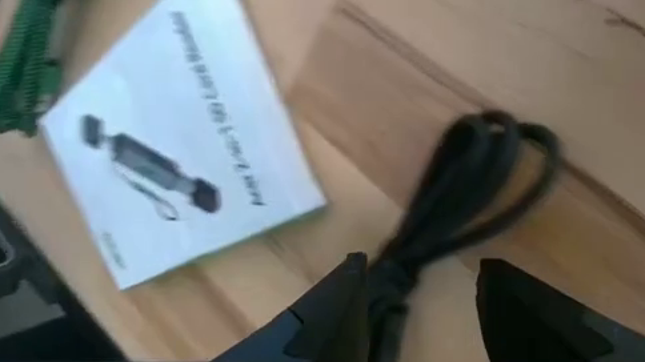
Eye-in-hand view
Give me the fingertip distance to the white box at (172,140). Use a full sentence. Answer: Measured at the fingertips, my distance to the white box at (172,140) is 10.5 centimeters.
